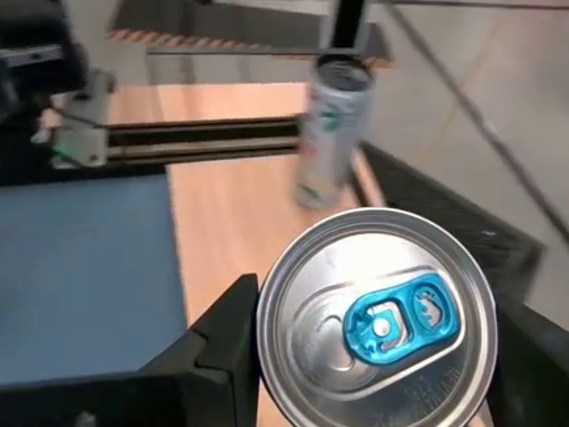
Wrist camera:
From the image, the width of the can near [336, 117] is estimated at 5 centimeters.
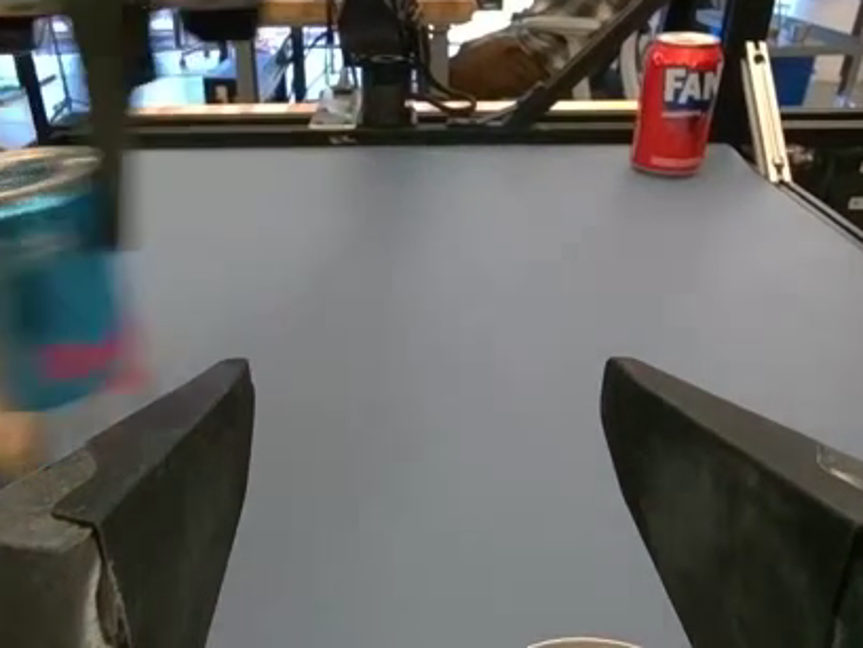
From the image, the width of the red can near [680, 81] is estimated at 7 centimeters.
